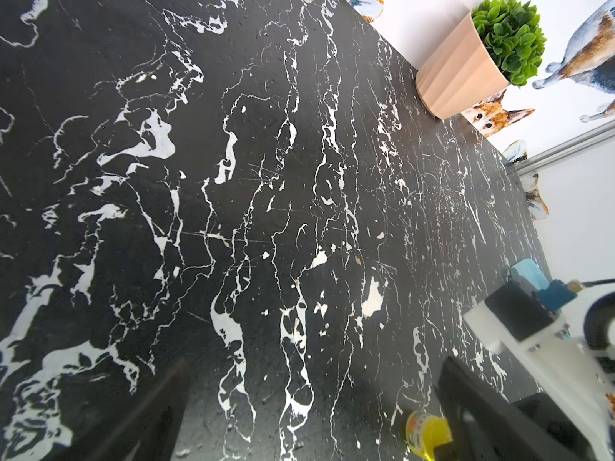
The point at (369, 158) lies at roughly 34 cm from the camera.
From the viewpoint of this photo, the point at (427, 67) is 48 cm away.
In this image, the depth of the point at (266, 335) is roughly 19 cm.
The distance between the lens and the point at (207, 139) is 22 cm.
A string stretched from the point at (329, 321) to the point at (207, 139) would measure 18 cm.
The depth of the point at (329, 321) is 23 cm.
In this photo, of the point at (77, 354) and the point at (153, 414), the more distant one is the point at (77, 354).
